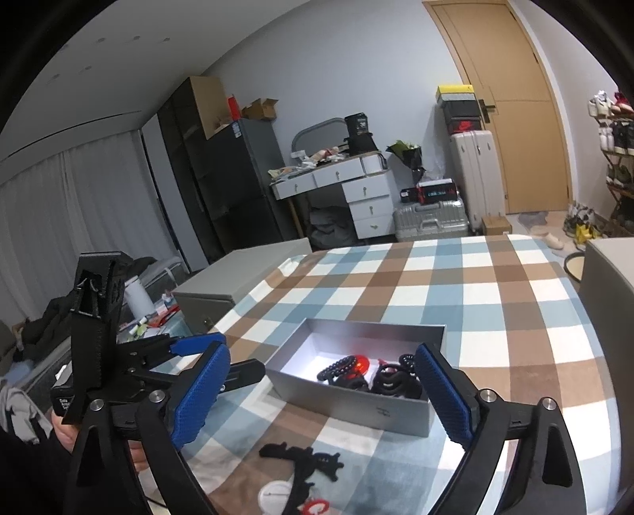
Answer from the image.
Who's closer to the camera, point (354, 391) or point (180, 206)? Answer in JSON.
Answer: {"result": "point (354, 391)"}
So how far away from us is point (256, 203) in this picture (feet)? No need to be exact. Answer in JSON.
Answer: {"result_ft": 7}
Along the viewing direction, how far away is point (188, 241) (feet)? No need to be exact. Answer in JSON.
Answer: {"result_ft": 9}
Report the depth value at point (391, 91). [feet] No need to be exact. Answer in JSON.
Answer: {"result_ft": 5}
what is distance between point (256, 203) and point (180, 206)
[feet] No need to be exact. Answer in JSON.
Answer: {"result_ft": 4}
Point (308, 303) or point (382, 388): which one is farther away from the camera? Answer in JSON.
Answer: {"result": "point (308, 303)"}
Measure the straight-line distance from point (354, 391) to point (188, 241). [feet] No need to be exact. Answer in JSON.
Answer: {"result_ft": 11}
